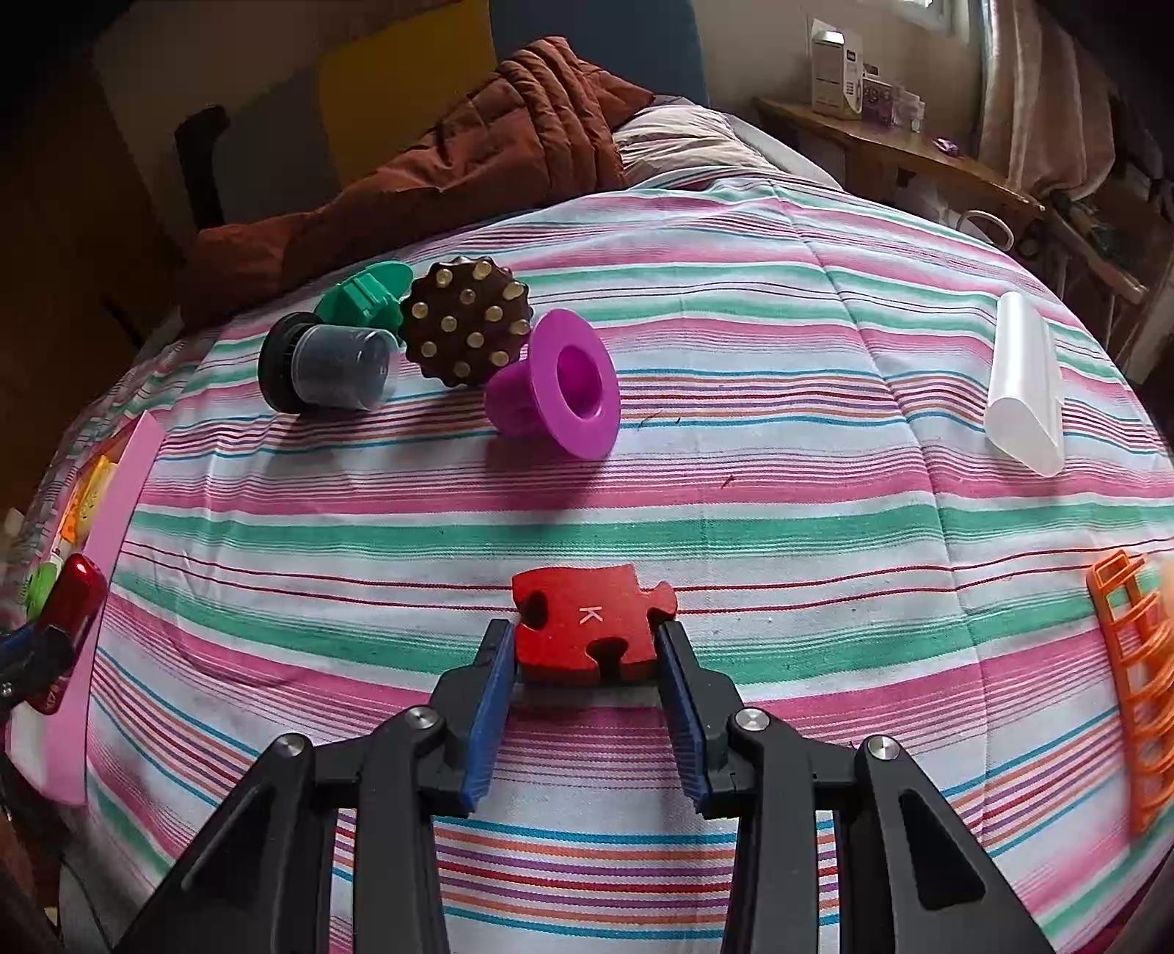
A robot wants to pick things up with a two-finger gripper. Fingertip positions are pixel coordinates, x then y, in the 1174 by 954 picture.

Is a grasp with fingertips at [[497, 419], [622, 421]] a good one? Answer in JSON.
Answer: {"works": true}

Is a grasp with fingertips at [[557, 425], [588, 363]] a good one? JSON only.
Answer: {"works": false, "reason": "too_narrow"}

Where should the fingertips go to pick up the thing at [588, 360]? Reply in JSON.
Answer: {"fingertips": [[526, 481], [609, 329]]}

